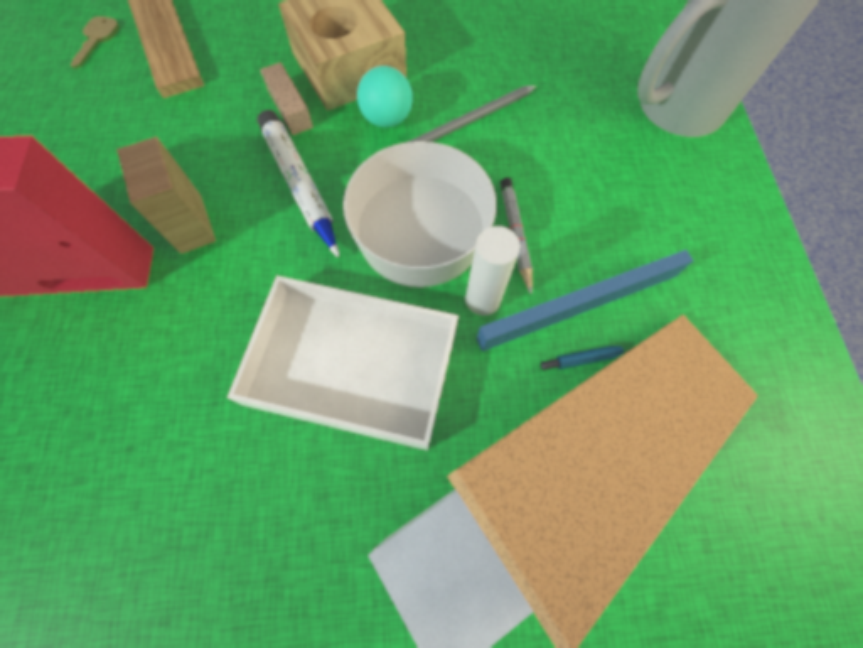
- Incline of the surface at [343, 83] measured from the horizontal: 90°
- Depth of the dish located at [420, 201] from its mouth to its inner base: 3 cm
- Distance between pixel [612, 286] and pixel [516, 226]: 7 cm
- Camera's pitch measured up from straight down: 21°
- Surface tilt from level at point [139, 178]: 0°
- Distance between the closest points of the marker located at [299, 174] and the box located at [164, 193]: 6 cm
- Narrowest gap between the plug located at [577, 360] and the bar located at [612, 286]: 2 cm
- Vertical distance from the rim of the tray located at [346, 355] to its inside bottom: 2 cm
